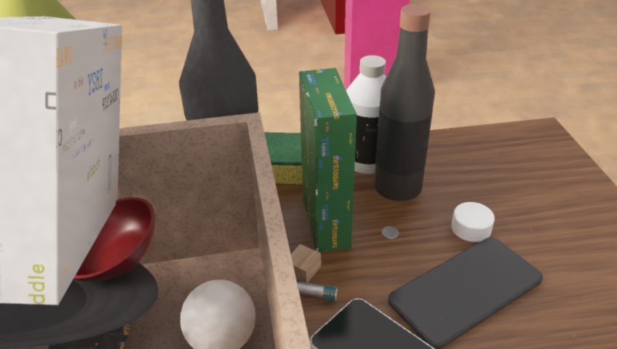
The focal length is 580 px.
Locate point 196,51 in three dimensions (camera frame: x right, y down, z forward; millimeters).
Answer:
(-103, -114, 532)

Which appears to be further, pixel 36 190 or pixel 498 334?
pixel 498 334

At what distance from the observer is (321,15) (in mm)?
2744

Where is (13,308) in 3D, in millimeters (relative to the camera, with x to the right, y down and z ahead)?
(-211, 96, 412)

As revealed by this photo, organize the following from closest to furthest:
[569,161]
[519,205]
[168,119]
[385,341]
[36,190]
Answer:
[36,190], [385,341], [519,205], [569,161], [168,119]

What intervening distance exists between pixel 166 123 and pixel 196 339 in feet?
0.65

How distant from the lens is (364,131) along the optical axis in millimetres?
708

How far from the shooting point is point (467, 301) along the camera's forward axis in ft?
1.87

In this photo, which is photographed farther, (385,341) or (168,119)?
(168,119)

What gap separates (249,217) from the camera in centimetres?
61.1

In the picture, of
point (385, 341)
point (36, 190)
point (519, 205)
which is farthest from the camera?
point (519, 205)

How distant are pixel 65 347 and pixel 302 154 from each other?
31.2 cm

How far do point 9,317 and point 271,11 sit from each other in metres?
2.32

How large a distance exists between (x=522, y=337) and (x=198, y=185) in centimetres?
34.5

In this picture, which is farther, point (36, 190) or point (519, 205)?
point (519, 205)

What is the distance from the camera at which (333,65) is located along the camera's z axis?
2350mm

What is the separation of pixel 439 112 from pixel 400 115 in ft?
4.86

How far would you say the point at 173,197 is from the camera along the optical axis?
0.58 meters

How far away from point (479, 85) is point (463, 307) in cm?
177.4

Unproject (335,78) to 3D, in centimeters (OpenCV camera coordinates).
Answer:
(2.8, -9.8, 58.4)

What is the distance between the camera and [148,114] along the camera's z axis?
2078mm

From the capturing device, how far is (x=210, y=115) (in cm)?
55.1

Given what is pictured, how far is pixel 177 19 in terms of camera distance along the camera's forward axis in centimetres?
273.4
